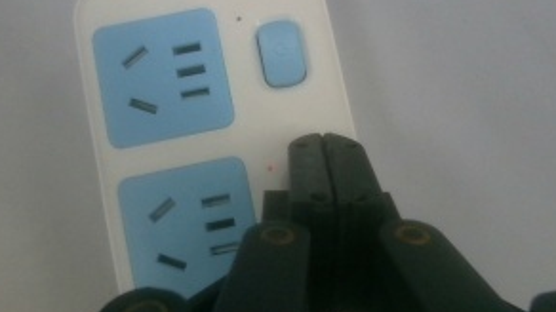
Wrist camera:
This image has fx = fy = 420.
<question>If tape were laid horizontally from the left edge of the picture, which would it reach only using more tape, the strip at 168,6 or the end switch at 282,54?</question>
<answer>The end switch.</answer>
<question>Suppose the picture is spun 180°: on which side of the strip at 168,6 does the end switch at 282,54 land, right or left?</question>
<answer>Left.</answer>
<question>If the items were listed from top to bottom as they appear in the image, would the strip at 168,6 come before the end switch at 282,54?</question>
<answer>Yes.</answer>
